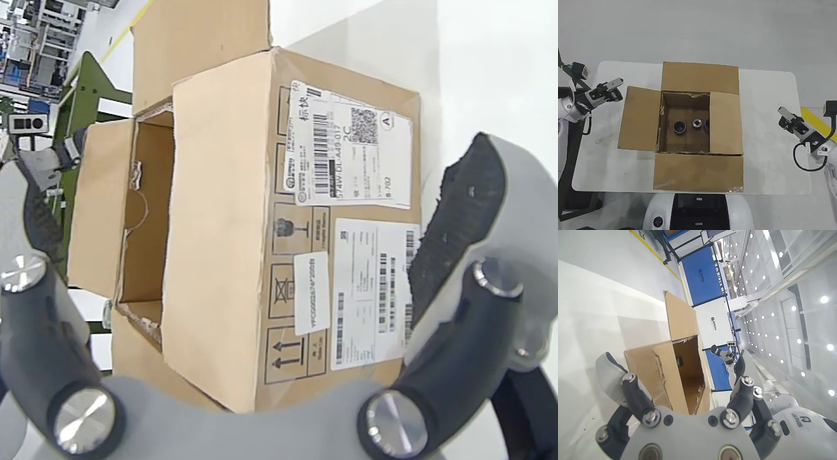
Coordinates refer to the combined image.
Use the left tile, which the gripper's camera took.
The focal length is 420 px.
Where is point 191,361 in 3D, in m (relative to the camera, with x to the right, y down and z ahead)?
(-0.065, 0.093, 0.317)

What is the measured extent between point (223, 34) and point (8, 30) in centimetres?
575.4

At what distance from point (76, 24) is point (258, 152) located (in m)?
5.421

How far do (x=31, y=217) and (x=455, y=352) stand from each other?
9.6cm

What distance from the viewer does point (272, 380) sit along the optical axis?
0.271m

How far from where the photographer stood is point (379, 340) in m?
0.323

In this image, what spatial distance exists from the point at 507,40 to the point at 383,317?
226 mm

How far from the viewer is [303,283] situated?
0.916 feet

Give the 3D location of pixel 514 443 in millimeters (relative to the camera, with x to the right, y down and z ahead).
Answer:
(43, 39, 85)

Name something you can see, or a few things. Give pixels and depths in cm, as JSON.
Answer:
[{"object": "box", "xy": [230, 182], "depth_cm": 28.1}]

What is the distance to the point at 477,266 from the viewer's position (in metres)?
0.076

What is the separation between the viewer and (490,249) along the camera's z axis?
0.079 metres

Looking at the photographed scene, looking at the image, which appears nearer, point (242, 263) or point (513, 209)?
point (513, 209)

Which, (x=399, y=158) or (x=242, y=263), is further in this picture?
(x=399, y=158)

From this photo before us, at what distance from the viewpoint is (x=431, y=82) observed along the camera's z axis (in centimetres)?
34.2

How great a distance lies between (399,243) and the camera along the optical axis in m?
0.332

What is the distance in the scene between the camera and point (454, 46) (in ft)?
1.060

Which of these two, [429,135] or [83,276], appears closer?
[429,135]
